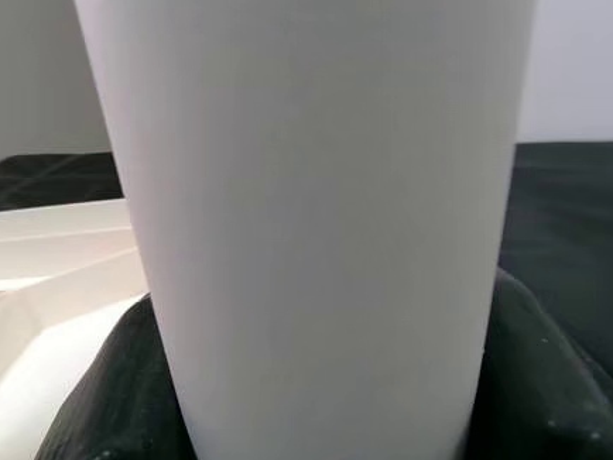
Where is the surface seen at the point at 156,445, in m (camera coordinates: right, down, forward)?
(-0.015, 0.022, 0.057)

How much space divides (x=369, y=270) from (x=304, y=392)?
0.045 feet

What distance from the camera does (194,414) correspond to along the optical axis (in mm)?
61

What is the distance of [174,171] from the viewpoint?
2.04 inches

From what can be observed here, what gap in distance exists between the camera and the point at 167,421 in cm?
6.0

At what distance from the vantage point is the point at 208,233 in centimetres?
5.2

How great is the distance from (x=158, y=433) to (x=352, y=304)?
0.025 meters

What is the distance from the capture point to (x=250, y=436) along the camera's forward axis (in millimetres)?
58

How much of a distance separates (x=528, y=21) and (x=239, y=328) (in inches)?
1.56

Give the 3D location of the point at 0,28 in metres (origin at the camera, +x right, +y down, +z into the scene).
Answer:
(-0.453, -0.299, 0.823)

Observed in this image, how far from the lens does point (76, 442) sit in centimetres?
5.6

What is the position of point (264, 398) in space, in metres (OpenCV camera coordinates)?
(-0.004, 0.017, 0.056)

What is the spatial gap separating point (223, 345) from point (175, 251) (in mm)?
10

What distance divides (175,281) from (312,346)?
15mm

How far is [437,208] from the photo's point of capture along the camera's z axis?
5.3cm

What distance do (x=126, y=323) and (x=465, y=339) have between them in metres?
0.041

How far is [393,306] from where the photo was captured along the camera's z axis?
0.176ft

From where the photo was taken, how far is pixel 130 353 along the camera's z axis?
6.6cm
